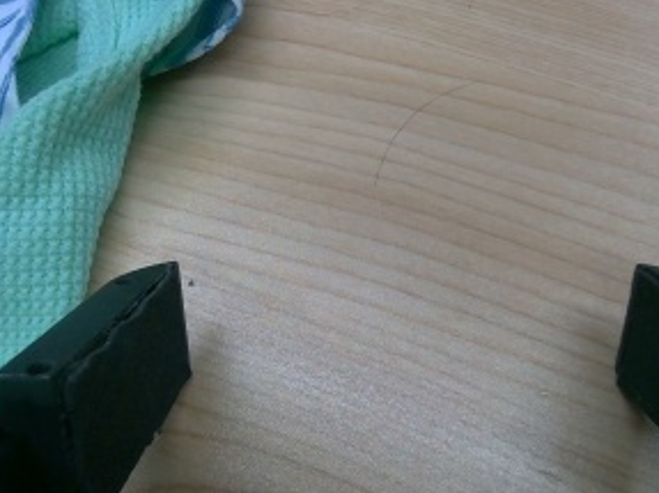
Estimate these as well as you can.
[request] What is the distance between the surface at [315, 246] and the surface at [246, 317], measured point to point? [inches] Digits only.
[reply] 0.9
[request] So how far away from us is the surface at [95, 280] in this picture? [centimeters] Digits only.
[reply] 11.2
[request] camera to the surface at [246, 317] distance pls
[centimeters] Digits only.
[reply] 10.4
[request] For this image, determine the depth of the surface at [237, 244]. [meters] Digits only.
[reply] 0.113
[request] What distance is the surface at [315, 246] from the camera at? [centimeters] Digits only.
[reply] 11.2
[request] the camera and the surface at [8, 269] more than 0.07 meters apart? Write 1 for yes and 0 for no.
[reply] 1
